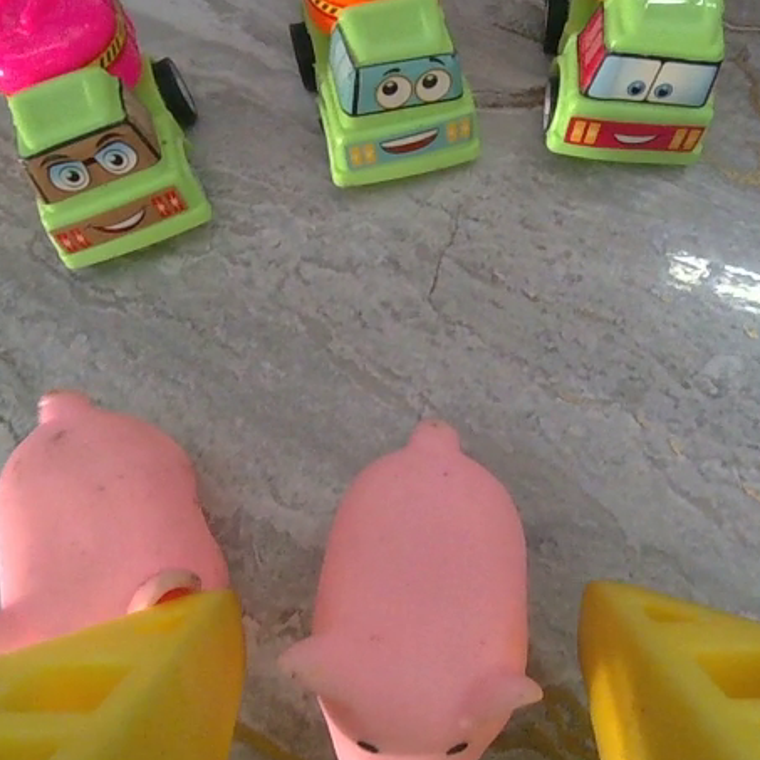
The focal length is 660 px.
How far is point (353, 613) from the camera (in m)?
0.084
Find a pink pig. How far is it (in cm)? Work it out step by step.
Position in the image: (411, 661)
Edges: (315, 610), (525, 587)
Apparent size = sqrt((525 - 315)**2 + (610 - 587)**2) = 211 px
Physical size ~ 2.8 cm
Distance from the camera = focal length * physical size / apparent size = 660 * 2.8 / 211 = 8.8 cm
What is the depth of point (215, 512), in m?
0.116
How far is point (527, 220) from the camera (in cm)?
12.9
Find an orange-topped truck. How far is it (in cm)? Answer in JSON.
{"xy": [374, 49], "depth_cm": 10.9}
